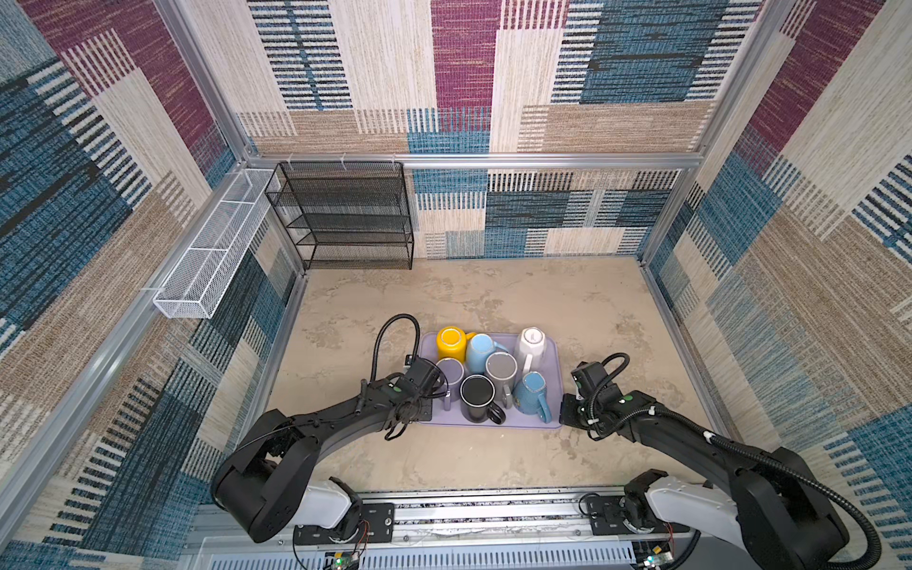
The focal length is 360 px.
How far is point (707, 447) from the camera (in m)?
0.50
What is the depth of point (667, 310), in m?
1.15
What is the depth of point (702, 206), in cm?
98.0
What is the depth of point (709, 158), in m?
0.95
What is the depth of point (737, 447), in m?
0.48
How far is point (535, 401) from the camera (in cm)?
84.2
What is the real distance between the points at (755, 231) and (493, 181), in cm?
64.2
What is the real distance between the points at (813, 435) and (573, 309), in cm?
57.7
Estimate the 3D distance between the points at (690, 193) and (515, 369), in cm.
73.2
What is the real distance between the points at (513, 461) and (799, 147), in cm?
86.2
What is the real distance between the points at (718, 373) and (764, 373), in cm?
15.0
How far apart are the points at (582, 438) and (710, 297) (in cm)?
51.3
